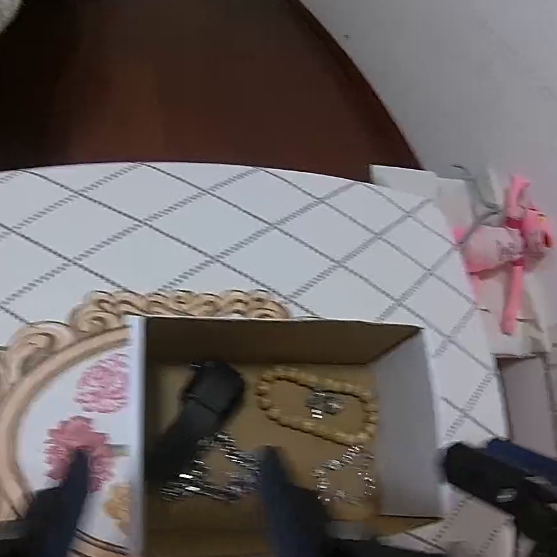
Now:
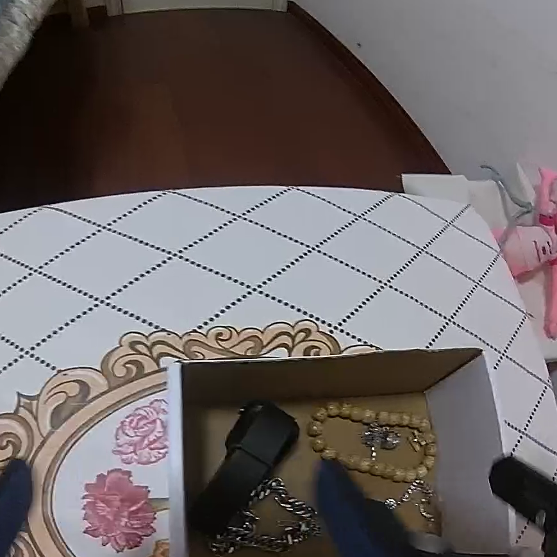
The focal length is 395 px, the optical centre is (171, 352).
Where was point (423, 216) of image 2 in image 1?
[383, 205]
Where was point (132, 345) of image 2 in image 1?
[98, 302]
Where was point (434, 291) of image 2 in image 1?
[386, 275]
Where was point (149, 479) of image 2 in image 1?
[109, 426]
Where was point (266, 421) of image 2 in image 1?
[218, 377]
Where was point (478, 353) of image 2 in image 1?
[417, 330]
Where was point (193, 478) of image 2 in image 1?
[151, 428]
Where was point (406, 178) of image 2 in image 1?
[374, 169]
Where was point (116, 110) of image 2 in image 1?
[96, 80]
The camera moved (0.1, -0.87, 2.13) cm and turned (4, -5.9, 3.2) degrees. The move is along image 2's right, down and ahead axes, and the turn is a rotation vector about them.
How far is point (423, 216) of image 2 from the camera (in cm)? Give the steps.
In image 1: (383, 205)
Lens distortion: too large to triangulate
Estimated depth ≈ 29.6 cm
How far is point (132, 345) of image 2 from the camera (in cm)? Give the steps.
In image 1: (98, 302)
Lens distortion: small
Without the rotation = (98, 302) rotated by (-4, 5.9, -3.2) degrees = (138, 333)
Shift in y = 333 − 345 = -12 px
Pixels from centre = 333 − 352 = -19 px
Depth = (focal length × move down − pixels from centre × move ahead) ÷ shift = (395 × (-0.87) − (-19) × 2.13) ÷ (-12) = (-343.65 − (-40.47)) ÷ (-12) = -303.18 ÷ (-12) = 25.3 cm
